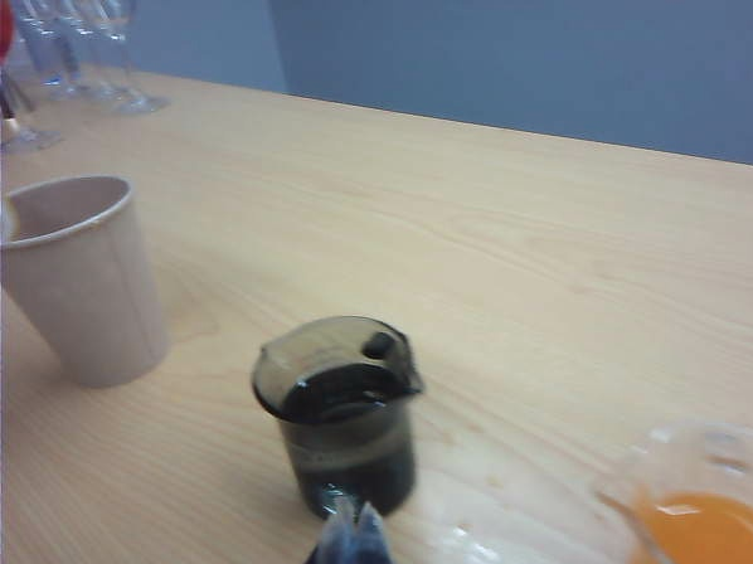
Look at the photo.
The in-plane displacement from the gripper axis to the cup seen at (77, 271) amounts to 14.5 cm left and 4.3 cm down.
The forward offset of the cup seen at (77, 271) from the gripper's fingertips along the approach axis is 16.4 cm.
